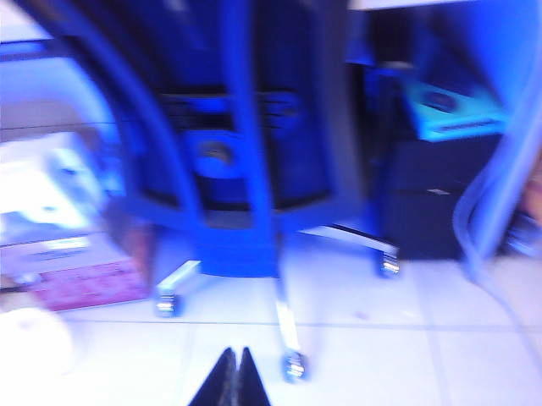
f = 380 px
[request] distance camera the point at 241,18
No need to be exact.
[reply] 39 centimetres
[request] Quick one: depth of the point at 93,98? No need to be exact.
[reply] 93 centimetres
[request] the depth at the point at 220,347? No need to be exact.
[reply] 103 centimetres
